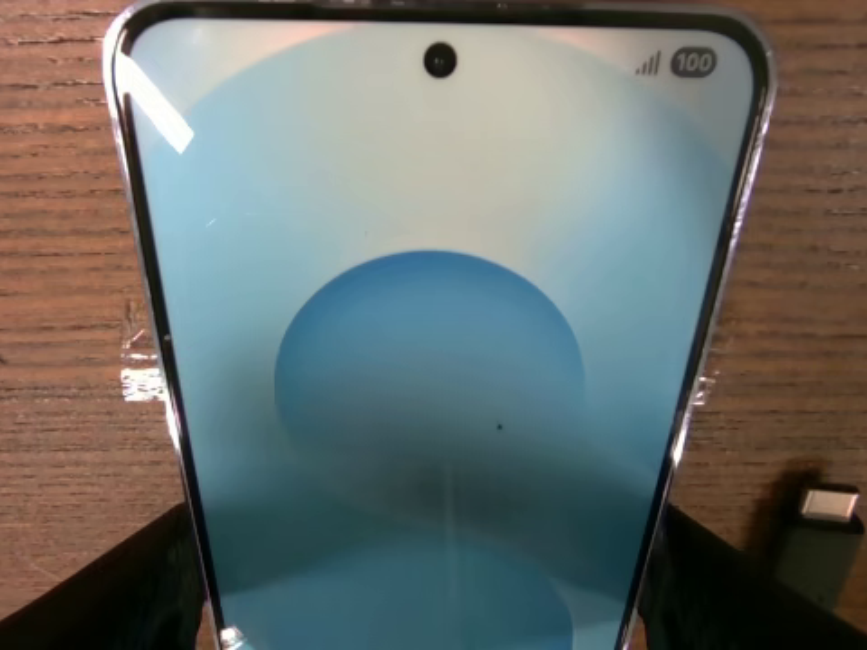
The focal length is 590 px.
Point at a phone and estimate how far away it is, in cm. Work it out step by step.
Position in the image: (432, 343)
Opposite edges: (156, 325), (708, 325)
Apparent size = 708 − 156 = 552 px
Physical size ≈ 6.8 cm
Distance = focal length × physical size ÷ apparent size = 590 × 6.8 ÷ 552 = 7.3 cm
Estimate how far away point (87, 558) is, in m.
0.11
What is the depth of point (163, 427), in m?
0.09
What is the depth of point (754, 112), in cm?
6.4
